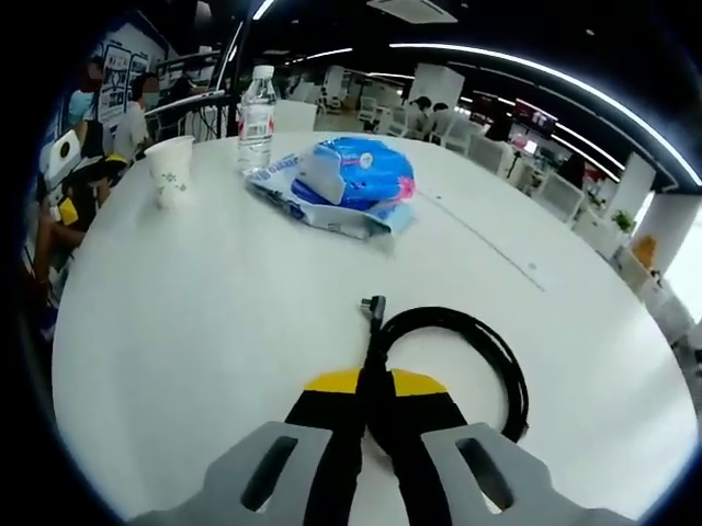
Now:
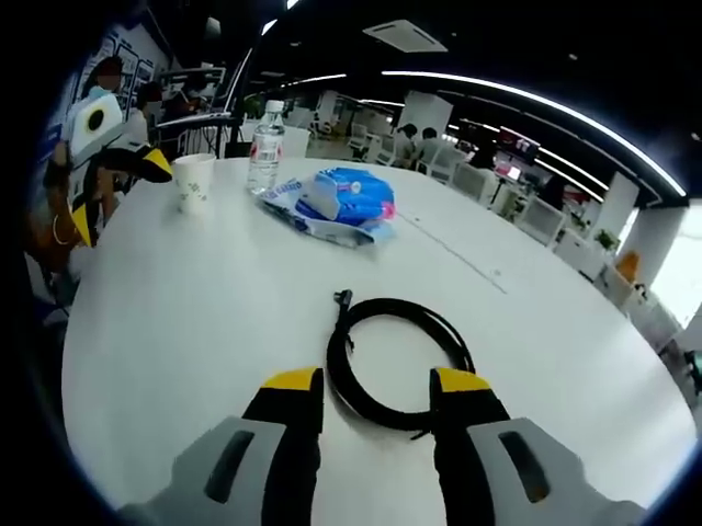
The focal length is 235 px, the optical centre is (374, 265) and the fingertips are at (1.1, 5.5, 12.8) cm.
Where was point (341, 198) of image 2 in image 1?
[347, 176]
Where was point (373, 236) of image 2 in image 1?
[389, 224]
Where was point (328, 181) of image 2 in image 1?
[330, 154]
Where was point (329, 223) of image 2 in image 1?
[332, 208]
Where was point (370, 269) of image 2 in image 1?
[385, 265]
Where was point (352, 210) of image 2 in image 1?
[361, 190]
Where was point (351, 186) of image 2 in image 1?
[360, 160]
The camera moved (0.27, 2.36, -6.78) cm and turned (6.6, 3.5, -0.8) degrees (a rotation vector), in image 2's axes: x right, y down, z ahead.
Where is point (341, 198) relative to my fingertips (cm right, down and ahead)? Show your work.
Match in image 1: (347, 176)
Lens distortion: small
With the camera's turn undone = (347, 176) rotated by (-6.6, -3.5, 0.8) degrees = (335, 205)
Disparity in y = 205 - 198 = 7 px, too small to triangulate
Estimated depth ≈ 31.2 cm
Right of the camera ≈ -4.5 cm
Down from the camera ≈ -9.2 cm
Offset = (right, down, depth) - fingertips = (-4.5, -9.2, 31.2) - (1.1, 5.5, 12.8) = (-5.6, -14.7, 18.4) cm
Would the fingertips close on that exact spot? no
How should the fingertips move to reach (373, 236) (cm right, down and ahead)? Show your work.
Match in image 1: (389, 224)
Lens distortion: small
With the camera's turn undone = (389, 224) rotated by (-6.6, -3.5, 0.8) degrees = (375, 252)
Disparity in y = 252 - 236 = 16 px
Pixels from centre = 252 - 265 = -13 px
Depth = (focal length · move down - pixels from centre · move ahead) / disparity = (235 · 2.36 - (-13) · (-6.78)) / 16 = (554.6 - 88.14) / 16 = 466.46 / 16 = 29.2 cm
Right of the camera = (x - centre x) · depth / focal length = (373 - 374) · 29.2 / 235 = -0.1 cm
Down from the camera = (y - centre y) · depth / focal length = (236 - 265) · 29.2 / 235 = -3.6 cm
Offset = (right, down, depth) - fingertips = (-0.1, -3.6, 29.2) - (1.1, 5.5, 12.8) = (-1.2, -9.1, 16.4) cm
Would the fingertips close on that exact spot? no
